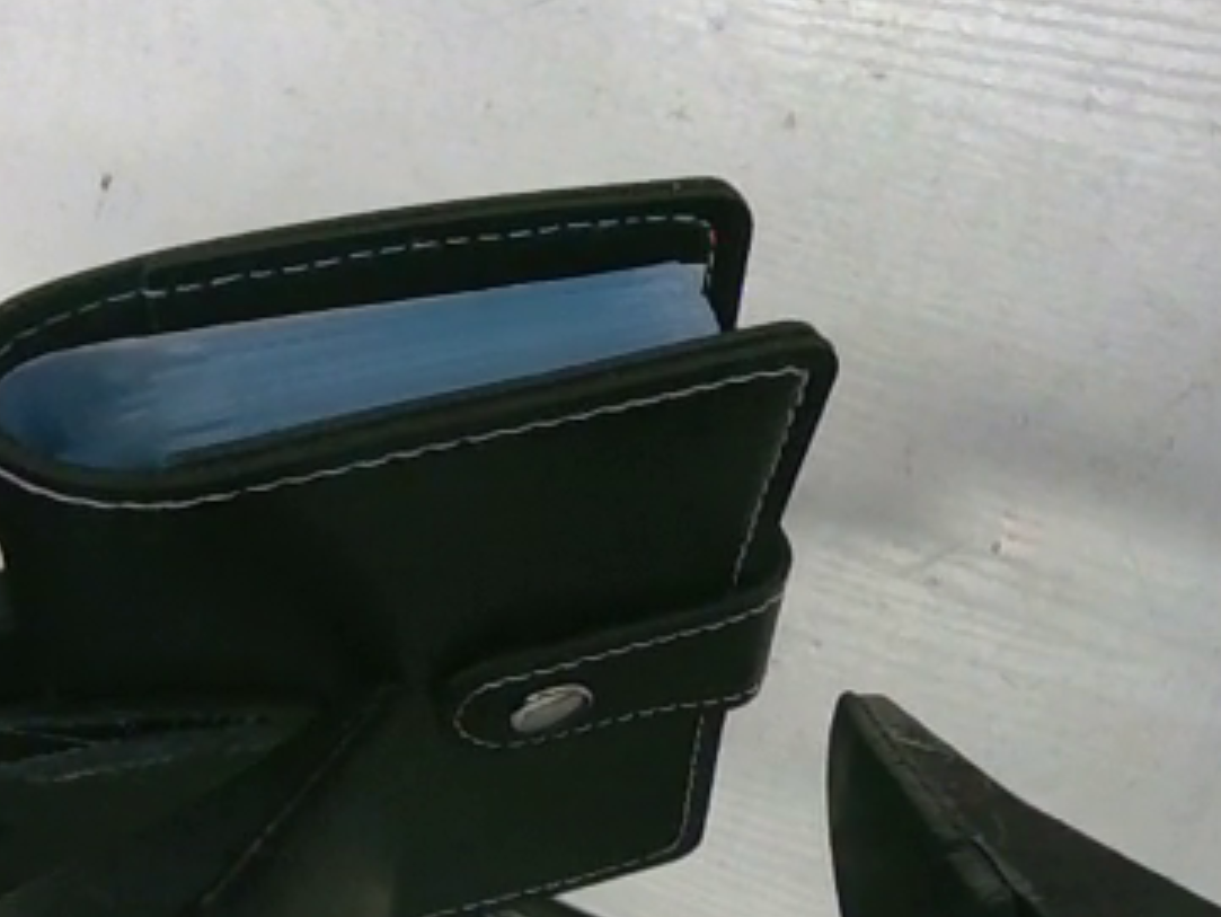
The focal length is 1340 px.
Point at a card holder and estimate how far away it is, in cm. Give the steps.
Location: (539, 549)
Opposite edges: (21, 639), (788, 491)
Size in the image = sqrt((788 - 21)^2 + (639 - 491)^2) = 781 px
True size ≈ 7.7 cm
Depth = focal length * true size / size in the image = 1340 * 7.7 / 781 = 13.2 cm
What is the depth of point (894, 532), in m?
0.28
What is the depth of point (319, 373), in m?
0.12
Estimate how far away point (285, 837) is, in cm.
9.7
